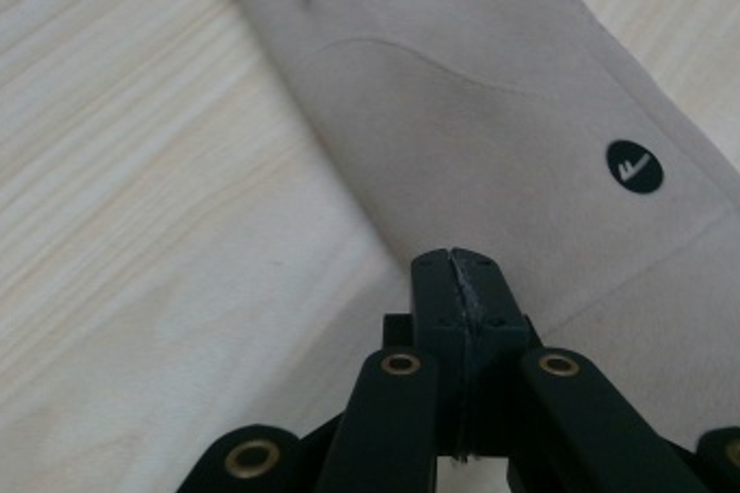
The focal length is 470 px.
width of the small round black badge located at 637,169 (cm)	1.6
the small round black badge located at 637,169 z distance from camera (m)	0.111
